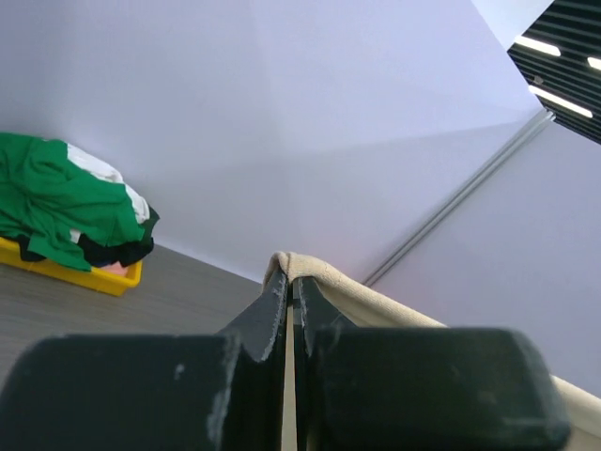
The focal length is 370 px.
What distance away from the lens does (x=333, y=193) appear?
1049 millimetres

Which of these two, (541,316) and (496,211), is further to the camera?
(496,211)

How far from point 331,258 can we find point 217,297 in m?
0.40

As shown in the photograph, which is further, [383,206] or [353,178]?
[383,206]

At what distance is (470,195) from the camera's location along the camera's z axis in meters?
1.16

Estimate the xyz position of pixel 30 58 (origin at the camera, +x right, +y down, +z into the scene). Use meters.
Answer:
(-0.503, -0.314, 0.677)

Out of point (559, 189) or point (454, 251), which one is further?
point (454, 251)

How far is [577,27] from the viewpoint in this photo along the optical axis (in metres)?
2.62

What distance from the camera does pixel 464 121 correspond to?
1.02m

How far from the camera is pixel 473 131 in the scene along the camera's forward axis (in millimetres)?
1045

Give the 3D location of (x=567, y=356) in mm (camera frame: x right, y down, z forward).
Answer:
(593, 287, 811)

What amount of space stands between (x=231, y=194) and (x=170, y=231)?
0.635 feet

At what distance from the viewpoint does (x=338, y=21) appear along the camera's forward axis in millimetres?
771

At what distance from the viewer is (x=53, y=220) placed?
661 millimetres

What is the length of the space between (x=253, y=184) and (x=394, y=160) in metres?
0.40

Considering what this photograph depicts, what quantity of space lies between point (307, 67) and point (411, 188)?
49.7 cm

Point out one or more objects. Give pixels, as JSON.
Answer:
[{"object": "tan t-shirt", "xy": [324, 279]}]

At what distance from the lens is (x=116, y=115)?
2.540 feet
